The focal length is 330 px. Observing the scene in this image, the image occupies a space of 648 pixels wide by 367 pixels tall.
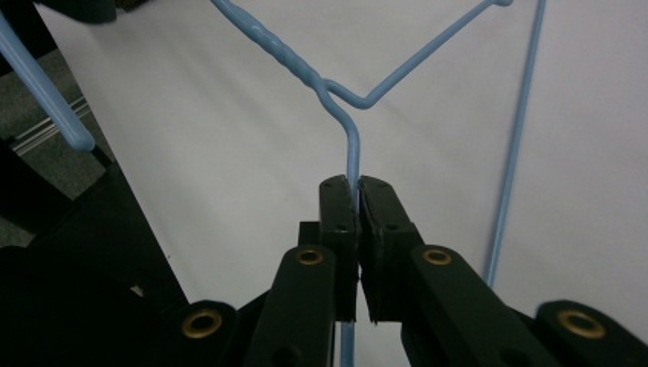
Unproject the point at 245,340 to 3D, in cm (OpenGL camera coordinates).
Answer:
(-1.3, -2.6, -5.4)

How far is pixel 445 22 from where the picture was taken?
0.23 m

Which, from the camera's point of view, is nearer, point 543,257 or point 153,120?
point 543,257

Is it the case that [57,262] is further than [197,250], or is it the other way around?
[57,262]

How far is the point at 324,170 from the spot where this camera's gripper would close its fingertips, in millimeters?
83

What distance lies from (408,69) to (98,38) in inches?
10.22

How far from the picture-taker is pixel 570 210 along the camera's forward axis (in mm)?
164

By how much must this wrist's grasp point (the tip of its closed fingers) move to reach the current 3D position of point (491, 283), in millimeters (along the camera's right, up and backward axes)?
(69, -40, -42)

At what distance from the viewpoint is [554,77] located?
198 mm

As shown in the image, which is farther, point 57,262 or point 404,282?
point 57,262

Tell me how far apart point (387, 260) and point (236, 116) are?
175 millimetres

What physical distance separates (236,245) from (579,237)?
0.17m

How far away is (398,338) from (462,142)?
11.1cm

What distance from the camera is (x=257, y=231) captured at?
18.4 cm

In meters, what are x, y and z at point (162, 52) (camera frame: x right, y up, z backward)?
(-0.126, 0.102, -0.260)

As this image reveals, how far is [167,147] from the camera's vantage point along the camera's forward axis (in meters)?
0.22

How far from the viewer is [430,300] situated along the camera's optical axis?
0.06m

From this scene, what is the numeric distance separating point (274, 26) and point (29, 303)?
26.9 centimetres

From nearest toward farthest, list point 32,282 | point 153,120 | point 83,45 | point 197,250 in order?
point 197,250
point 153,120
point 32,282
point 83,45

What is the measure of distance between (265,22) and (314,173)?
5.57 inches

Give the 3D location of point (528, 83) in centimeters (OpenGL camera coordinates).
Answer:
(12.3, 6.0, -19.8)

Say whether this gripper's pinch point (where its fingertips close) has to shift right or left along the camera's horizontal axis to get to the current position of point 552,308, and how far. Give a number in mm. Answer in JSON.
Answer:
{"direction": "right", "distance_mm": 29}

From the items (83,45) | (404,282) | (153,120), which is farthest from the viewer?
(83,45)

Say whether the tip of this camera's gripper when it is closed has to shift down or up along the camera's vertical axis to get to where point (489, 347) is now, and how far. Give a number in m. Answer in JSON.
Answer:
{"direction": "down", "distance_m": 0.016}

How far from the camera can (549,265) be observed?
0.507 feet

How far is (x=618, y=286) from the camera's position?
14.7cm

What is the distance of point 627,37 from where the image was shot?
0.20m
